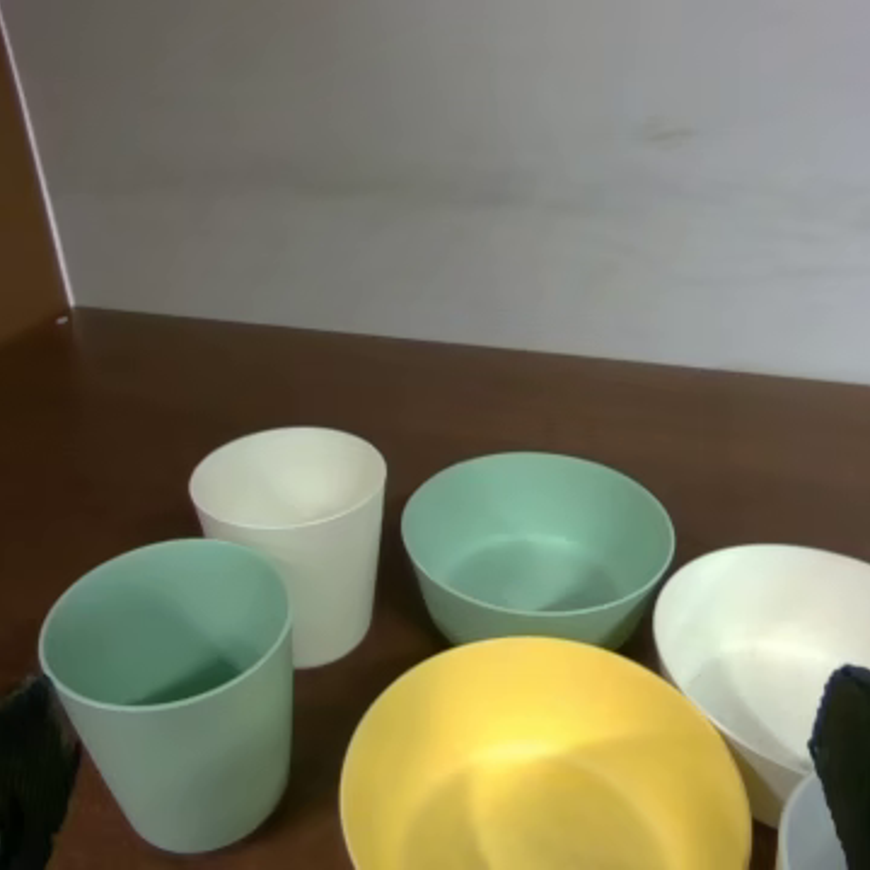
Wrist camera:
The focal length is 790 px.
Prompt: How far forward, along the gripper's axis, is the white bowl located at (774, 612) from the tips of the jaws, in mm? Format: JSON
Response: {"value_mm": 202}

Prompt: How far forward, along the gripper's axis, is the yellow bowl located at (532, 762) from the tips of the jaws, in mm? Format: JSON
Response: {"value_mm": 135}

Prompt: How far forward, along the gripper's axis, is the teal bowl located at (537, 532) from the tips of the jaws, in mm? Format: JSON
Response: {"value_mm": 275}

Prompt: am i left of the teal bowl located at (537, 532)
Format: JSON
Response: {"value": true}

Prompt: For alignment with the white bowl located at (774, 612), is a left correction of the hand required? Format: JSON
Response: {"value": false}

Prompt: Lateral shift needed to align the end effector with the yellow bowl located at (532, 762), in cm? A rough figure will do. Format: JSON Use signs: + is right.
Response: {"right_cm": 3}

